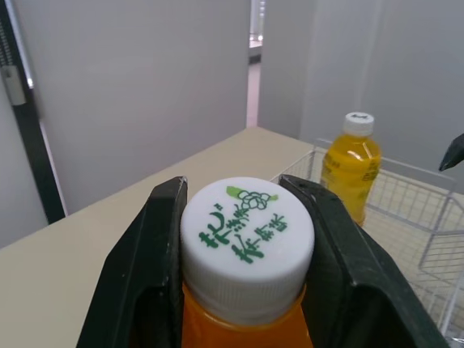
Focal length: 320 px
Input: The white cap @ (249, 235) — how wide is it in reality? Tell me briefly.
Output: 0.028 metres
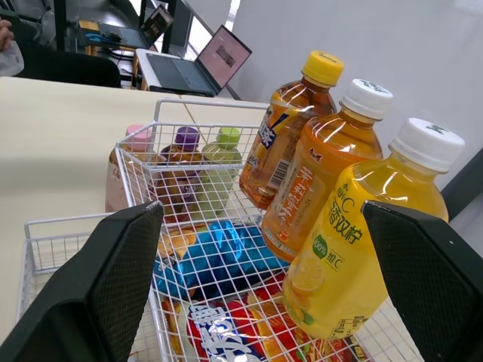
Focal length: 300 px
Input: The lime cap @ (322, 67) — how wide is it in reality? Tell me briefly.
Output: 0.033 metres
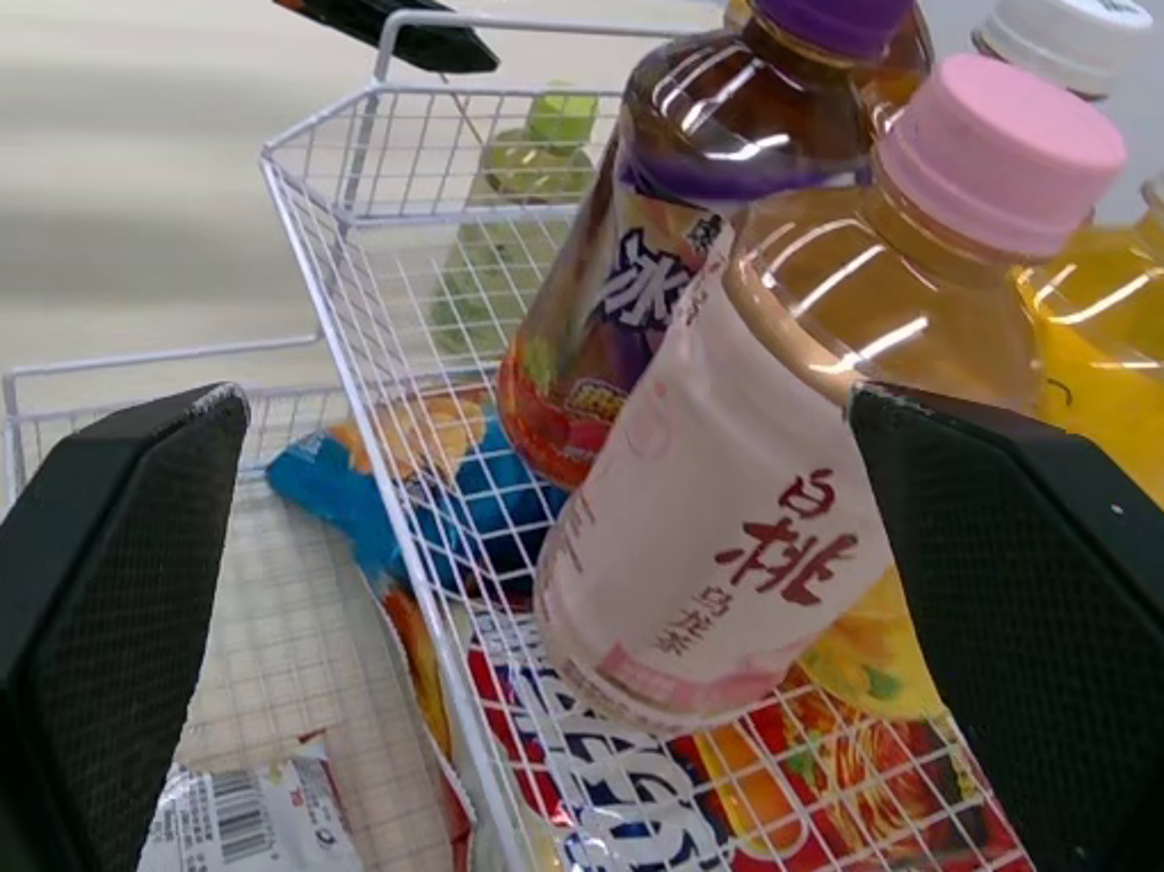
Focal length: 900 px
Input: The pink cap @ (1007, 158) — how wide is it in reality? Tell me briefly.
Output: 0.030 metres
